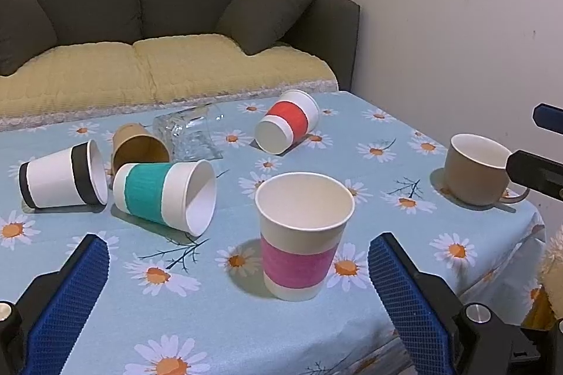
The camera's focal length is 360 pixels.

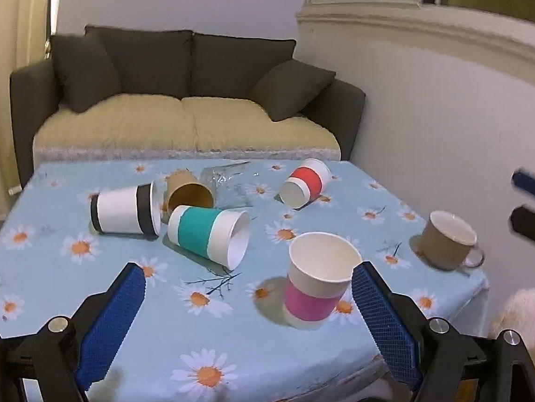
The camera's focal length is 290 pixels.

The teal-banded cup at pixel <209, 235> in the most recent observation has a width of 6 cm.
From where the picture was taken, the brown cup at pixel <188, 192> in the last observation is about 41 cm away.
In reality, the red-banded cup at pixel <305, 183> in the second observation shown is 7 cm wide.
